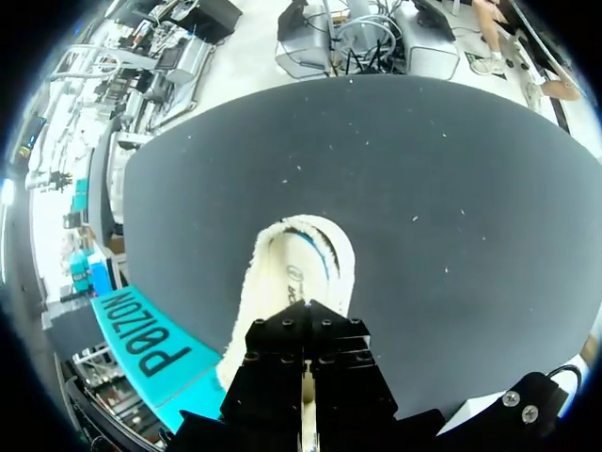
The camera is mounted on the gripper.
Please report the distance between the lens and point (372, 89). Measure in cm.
14.0 cm or so.
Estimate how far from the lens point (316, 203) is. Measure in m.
0.173 m.
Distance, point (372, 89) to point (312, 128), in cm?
I'd say 7.0 cm.
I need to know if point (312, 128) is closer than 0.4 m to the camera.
yes
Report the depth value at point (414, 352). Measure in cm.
Roughly 15.2 cm from the viewpoint.
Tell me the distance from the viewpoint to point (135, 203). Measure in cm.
I'd estimate 32.9 cm.
